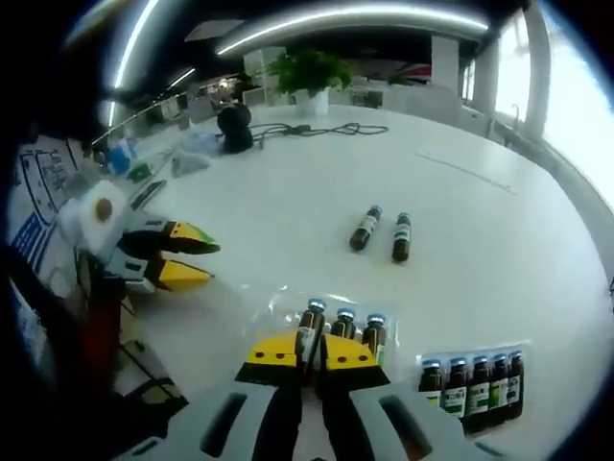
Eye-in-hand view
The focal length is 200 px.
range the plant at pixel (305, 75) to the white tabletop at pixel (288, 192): 24 inches
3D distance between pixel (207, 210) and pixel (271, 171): 6 inches
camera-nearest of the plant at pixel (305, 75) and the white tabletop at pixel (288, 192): The white tabletop
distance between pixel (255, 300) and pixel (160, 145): 48 inches
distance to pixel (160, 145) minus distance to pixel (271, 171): 17 inches
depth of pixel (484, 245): 8 inches
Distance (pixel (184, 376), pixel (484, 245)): 15 inches
